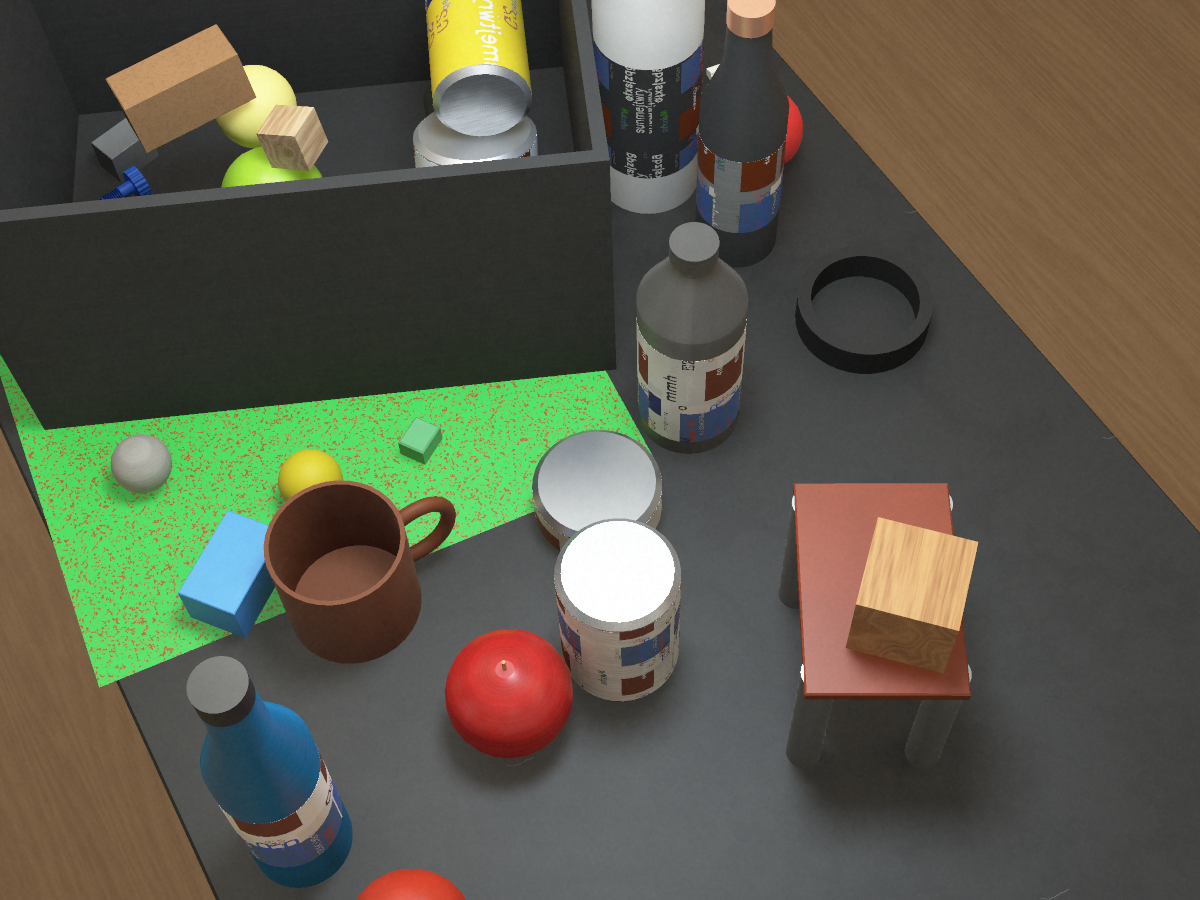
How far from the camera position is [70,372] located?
1104 mm

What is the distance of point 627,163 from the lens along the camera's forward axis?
3.941ft

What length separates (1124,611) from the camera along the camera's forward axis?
3.493 feet

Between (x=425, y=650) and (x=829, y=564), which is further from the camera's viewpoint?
(x=425, y=650)

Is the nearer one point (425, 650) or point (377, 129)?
point (425, 650)

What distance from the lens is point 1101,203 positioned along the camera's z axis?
2433 mm

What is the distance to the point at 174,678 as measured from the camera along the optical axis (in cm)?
105.8

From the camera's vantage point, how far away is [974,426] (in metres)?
1.14

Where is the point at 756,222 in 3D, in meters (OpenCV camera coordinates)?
(0.110, -0.160, 1.175)

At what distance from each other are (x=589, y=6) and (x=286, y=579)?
0.57 m

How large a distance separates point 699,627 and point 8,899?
1.22 m

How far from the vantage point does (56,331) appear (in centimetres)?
106.5

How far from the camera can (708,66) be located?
51.99 inches

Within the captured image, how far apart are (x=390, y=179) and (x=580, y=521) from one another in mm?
249

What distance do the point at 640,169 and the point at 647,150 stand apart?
0.02 metres

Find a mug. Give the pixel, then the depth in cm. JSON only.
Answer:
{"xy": [345, 562], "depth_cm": 109.3}

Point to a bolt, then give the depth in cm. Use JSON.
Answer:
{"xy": [130, 185], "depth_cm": 124.7}

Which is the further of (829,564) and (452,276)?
(452,276)

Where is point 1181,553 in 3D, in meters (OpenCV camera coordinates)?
(0.379, 0.067, 1.085)
